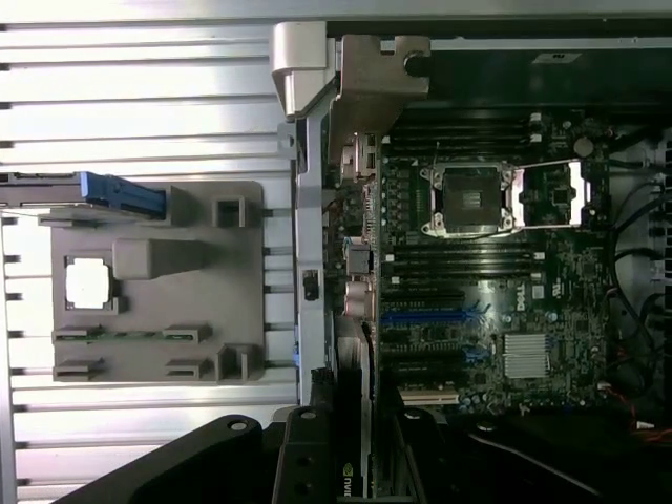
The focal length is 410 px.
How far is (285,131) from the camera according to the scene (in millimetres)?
279

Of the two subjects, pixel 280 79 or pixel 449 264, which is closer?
pixel 280 79

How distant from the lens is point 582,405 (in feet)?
1.386

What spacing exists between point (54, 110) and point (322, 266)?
0.370 meters

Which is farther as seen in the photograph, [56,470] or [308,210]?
[56,470]

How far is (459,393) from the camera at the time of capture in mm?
420

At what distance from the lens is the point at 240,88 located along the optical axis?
430mm

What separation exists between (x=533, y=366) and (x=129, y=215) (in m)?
0.416

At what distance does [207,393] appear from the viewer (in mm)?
437

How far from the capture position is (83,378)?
1.351ft

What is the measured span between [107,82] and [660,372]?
62.4 centimetres

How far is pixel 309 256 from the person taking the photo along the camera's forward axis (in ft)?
0.873

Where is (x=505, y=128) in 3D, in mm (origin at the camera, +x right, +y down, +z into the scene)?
(170, -128, 411)

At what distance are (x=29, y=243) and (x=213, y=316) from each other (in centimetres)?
21.2

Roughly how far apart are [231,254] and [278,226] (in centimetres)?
5.7

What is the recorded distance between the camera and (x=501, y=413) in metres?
0.419

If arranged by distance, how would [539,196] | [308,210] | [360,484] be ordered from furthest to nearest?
1. [539,196]
2. [308,210]
3. [360,484]

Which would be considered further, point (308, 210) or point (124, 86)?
point (124, 86)

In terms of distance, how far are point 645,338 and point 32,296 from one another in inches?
24.61

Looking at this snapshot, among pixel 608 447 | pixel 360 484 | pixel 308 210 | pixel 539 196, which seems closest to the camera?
pixel 360 484

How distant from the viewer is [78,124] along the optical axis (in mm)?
432

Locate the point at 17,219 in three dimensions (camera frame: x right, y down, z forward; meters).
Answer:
(-0.338, -0.039, 0.435)

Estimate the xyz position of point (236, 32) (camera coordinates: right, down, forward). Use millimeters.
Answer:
(-103, -235, 428)
